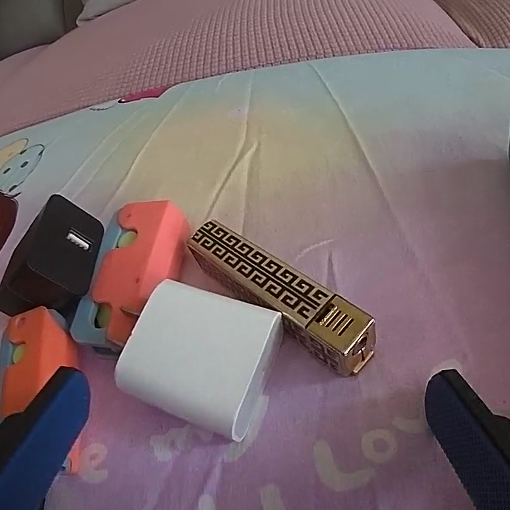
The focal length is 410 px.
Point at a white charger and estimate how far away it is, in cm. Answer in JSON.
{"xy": [197, 356], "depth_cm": 11.6}
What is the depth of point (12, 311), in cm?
16.0
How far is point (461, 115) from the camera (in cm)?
18.9
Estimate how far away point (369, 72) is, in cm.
23.7
